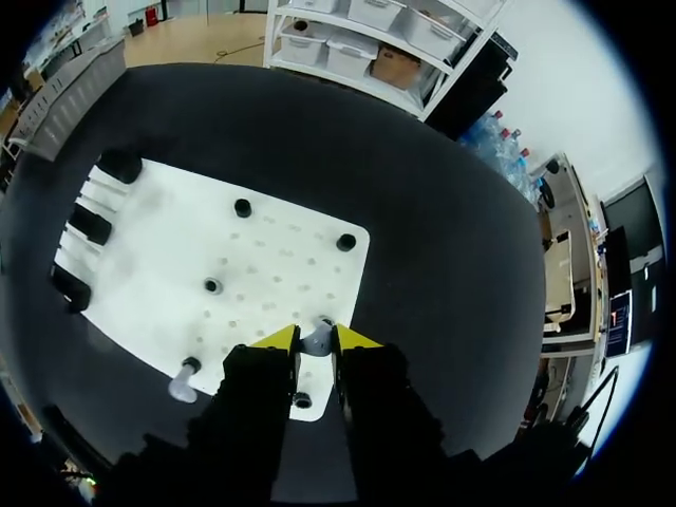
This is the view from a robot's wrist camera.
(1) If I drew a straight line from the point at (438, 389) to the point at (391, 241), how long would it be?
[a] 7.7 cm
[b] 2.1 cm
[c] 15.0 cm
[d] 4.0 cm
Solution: c
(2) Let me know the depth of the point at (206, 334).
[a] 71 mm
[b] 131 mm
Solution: b
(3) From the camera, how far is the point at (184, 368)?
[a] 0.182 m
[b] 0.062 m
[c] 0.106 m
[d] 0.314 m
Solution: c
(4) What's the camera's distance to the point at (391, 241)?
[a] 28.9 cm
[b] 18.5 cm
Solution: b
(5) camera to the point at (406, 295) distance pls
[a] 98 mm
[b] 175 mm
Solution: b
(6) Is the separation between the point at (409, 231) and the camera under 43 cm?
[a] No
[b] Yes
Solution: b
